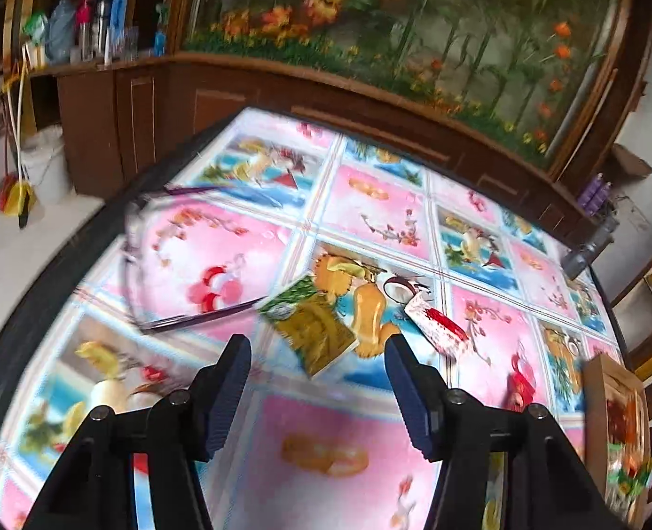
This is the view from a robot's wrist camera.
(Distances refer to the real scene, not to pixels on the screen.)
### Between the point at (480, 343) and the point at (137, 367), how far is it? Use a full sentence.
The Euclidean distance from the point at (137, 367) to the point at (480, 343) measures 11.0 in.

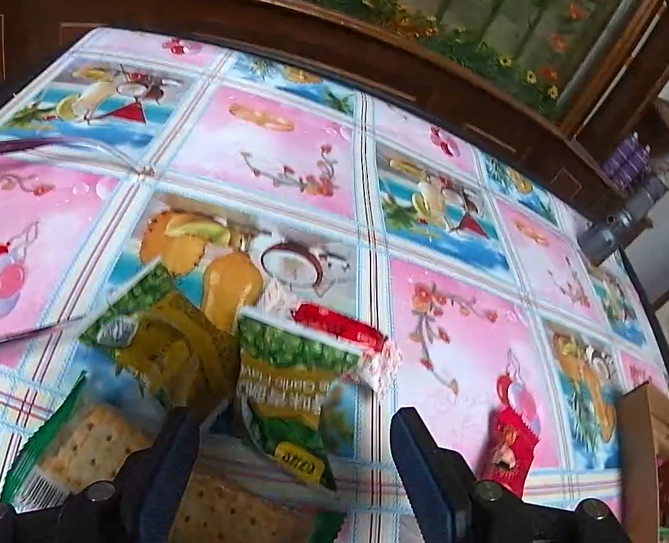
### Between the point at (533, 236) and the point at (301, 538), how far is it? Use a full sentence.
The Euclidean distance from the point at (301, 538) to the point at (533, 236) measures 14.3 in.

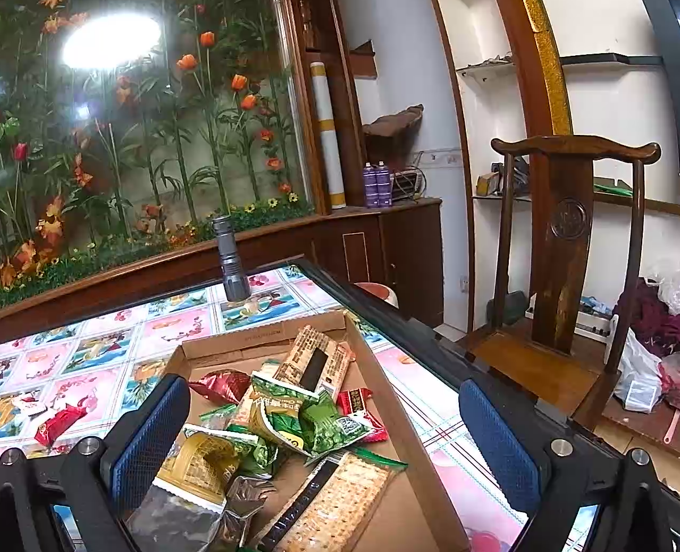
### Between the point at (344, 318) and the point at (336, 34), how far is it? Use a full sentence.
The Euclidean distance from the point at (336, 34) to the point at (344, 318) measures 63.1 in.

